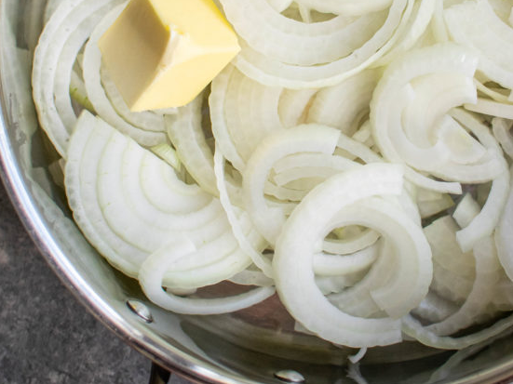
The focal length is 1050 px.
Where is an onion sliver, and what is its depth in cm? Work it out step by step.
Location: (314, 232)
Opposite edges: (330, 340), (371, 165)
Span in pixels = sqrt((371 - 330)^2 + (340 - 165)^2) = 180 px
Physical span: about 6.9 cm
Depth = focal length * physical span / span in pixels = 1050 * 6.9 / 180 = 40.2 cm
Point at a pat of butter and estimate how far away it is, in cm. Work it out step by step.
Location: (167, 47)
Opposite edges: (113, 81), (221, 14)
Span in pixels = sqrt((221 - 113)^2 + (81 - 14)^2) = 127 px
Physical span: about 4.7 cm
Depth = focal length * physical span / span in pixels = 1050 * 4.7 / 127 = 38.9 cm
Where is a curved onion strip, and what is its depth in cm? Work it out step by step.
Location: (146, 207)
Opposite edges: (72, 140), (234, 272)
Span in pixels = sqrt((234 - 72)^2 + (272 - 140)^2) = 209 px
Physical span: about 8.1 cm
Depth = focal length * physical span / span in pixels = 1050 * 8.1 / 209 = 40.7 cm
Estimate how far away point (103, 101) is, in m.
0.42
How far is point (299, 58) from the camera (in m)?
0.41
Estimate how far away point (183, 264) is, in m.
0.41
